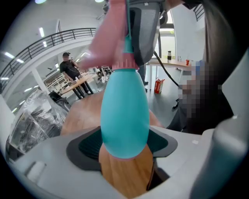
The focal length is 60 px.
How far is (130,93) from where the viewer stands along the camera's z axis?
69mm

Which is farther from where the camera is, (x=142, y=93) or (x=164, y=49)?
(x=164, y=49)

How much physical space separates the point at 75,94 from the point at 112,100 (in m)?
1.716

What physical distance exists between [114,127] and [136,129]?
0.097 feet

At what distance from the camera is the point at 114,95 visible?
0.071 m

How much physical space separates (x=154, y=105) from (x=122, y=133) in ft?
4.162

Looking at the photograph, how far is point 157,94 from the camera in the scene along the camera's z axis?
1.364 m

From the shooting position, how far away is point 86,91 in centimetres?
210.3

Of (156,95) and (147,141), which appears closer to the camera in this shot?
(147,141)

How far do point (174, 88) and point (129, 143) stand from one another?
6.528ft

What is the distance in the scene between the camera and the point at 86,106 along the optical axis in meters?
0.399

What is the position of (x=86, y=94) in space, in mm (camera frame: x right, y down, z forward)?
(-1540, -114, 2135)

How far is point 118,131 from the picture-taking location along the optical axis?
7.1 centimetres

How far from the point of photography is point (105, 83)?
264.1cm

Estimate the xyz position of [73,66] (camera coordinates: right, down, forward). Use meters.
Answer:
(-1.634, -0.992, 1.402)

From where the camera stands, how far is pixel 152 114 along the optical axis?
0.840 feet

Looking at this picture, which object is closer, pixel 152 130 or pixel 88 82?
pixel 152 130

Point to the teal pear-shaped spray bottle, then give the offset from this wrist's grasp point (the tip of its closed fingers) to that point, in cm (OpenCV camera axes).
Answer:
(125, 113), offset (-0.7, -3.5, -4.1)
